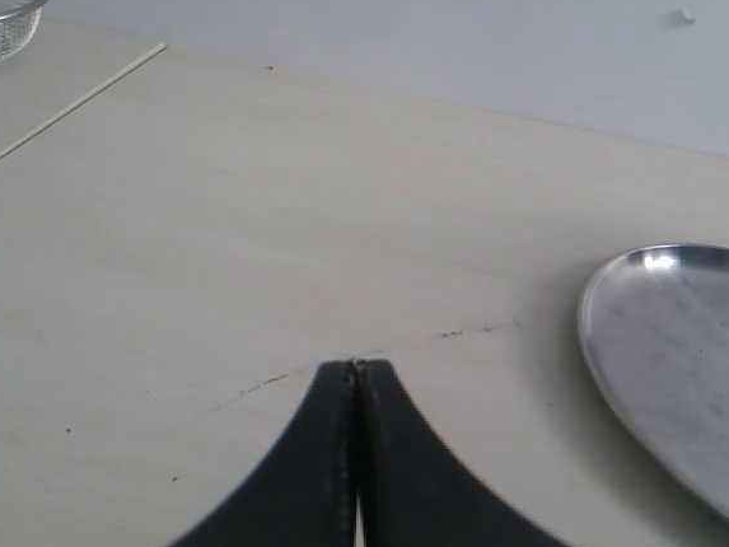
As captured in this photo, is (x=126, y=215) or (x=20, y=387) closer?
(x=20, y=387)

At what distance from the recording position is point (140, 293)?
1.231 feet

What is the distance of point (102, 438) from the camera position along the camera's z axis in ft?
0.976

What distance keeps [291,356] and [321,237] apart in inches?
4.55

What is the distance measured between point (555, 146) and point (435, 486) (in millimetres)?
579

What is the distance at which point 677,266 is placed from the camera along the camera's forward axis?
0.453m

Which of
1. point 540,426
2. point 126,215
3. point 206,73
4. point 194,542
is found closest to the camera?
point 194,542

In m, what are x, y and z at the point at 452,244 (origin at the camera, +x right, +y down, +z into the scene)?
(0.064, -0.021, 0.457)

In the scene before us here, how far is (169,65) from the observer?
0.641 meters

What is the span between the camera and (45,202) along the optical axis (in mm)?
431

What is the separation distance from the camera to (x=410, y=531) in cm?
6.7

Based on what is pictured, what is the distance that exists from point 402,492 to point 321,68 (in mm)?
638

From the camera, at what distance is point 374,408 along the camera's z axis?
9.6 centimetres

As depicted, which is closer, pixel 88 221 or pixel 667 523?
pixel 667 523

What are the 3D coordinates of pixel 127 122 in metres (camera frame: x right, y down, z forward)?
(-0.205, -0.131, 0.534)

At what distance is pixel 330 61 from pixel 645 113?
32.3cm

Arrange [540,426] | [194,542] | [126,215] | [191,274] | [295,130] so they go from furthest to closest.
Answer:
[295,130], [126,215], [191,274], [540,426], [194,542]

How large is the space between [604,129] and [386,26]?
0.247 meters

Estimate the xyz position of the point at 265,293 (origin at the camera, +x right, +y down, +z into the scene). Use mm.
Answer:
(-62, 12, 390)

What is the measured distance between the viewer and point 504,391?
1.164ft

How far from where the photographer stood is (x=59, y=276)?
376 mm

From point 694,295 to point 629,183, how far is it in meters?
0.160

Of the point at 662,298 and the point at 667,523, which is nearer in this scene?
the point at 667,523
